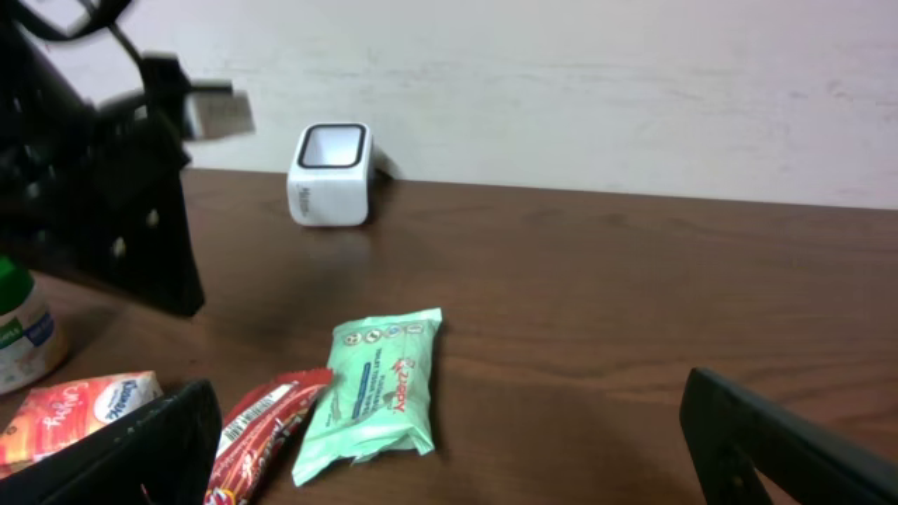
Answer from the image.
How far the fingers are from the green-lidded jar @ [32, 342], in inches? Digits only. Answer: 14.3
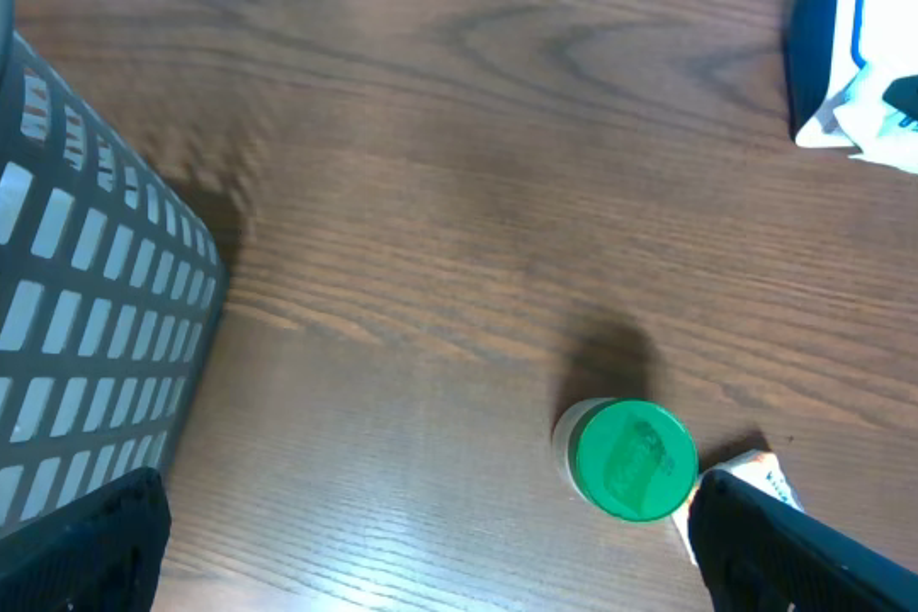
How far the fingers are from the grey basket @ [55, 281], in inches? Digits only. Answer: 7.3
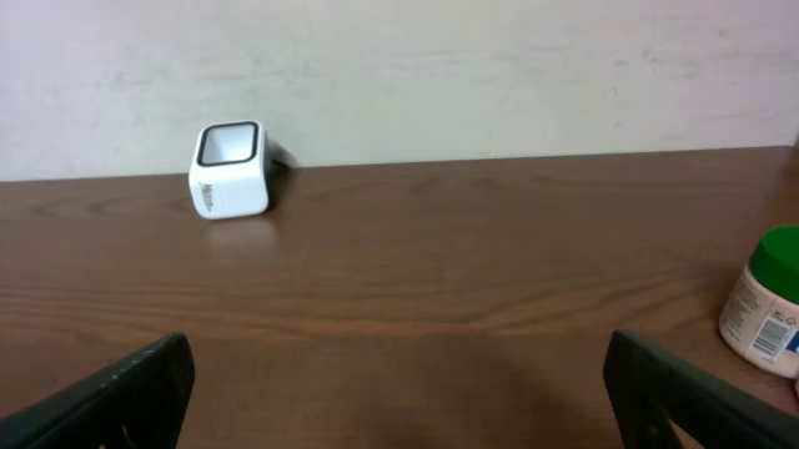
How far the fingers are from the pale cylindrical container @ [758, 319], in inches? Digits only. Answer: 11.5
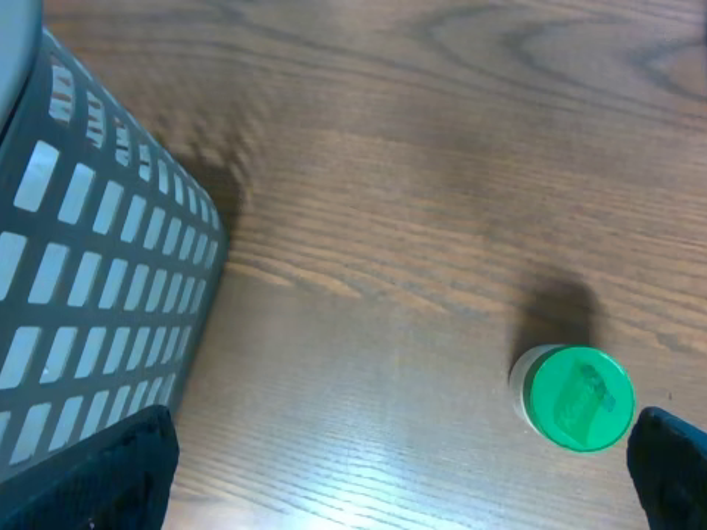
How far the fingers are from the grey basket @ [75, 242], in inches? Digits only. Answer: 7.3
